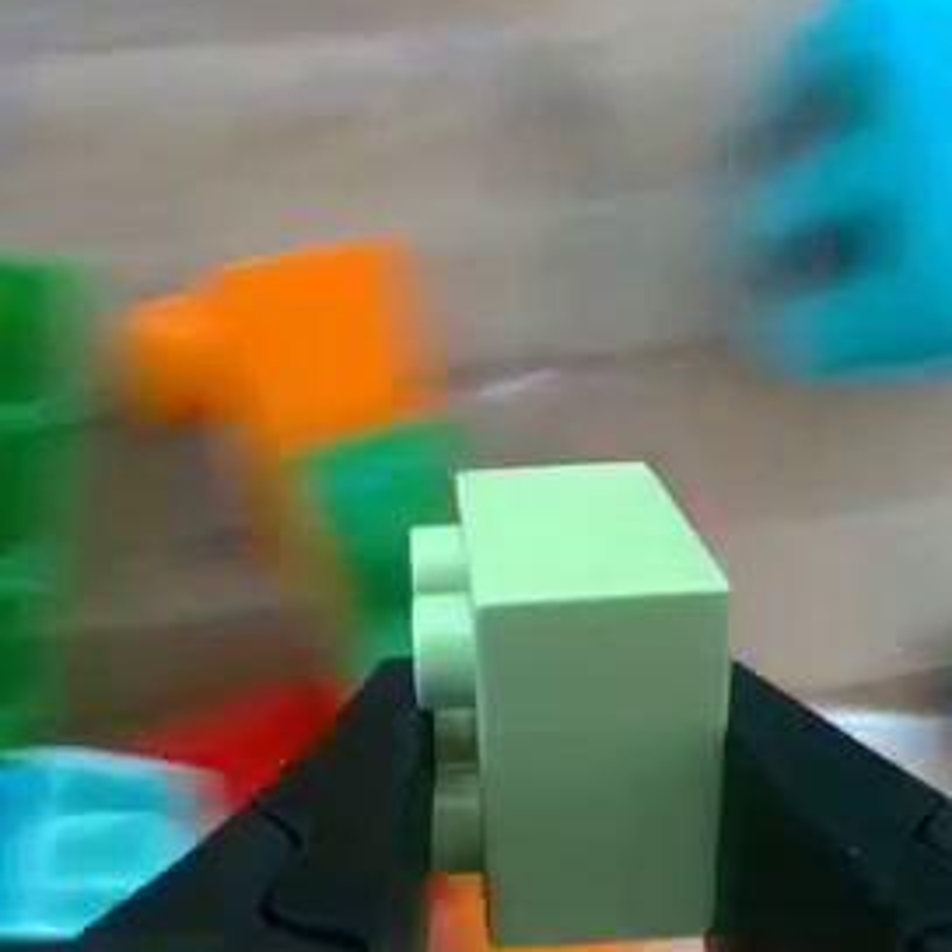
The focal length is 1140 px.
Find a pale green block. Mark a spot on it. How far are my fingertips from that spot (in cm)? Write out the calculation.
Where the fingertips would meet: pixel (563, 702), depth: about 11.0 cm
Pale green block: pixel (579, 687), depth: about 8.6 cm
Forward = object depth - fingertip depth = 8.6 - 11.0 = -2.4 cm
Right of the fingertips: about -0.1 cm
Down from the fingertips: about -0.5 cm
Distance = sqrt(forward^2 + right^2 + down^2) = sqrt((-2.4)^2 + (-0.1)^2 + (-0.5)^2) = 2.5 cm
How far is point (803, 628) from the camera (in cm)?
29.3
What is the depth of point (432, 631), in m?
0.094
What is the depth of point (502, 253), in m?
0.278
